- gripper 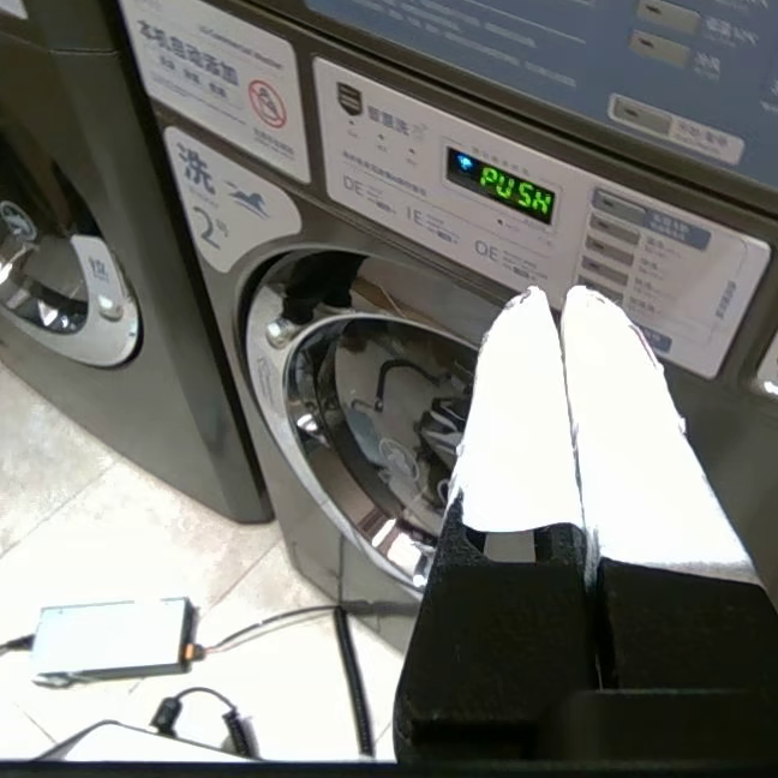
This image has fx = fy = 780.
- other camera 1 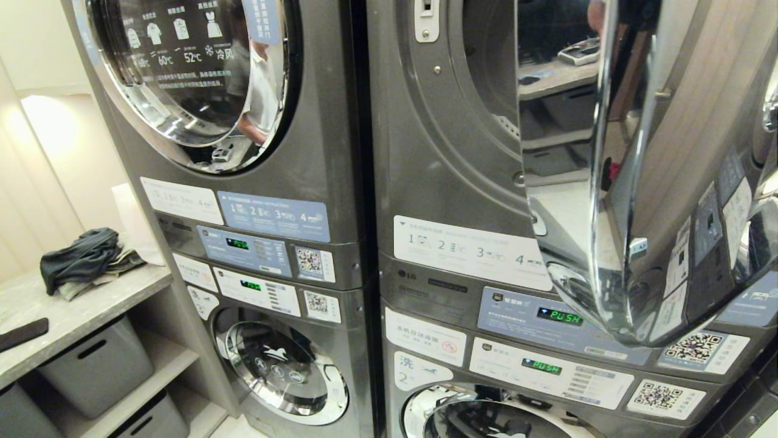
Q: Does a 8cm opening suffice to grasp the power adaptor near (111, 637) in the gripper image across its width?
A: no
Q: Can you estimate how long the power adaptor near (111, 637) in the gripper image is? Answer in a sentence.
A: Taking its longest dimension, the power adaptor near (111, 637) in the gripper image measures about 22.9cm.
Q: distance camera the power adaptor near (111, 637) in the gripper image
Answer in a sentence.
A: Seen from the camera, the power adaptor near (111, 637) in the gripper image lies at a depth of 112.7cm.
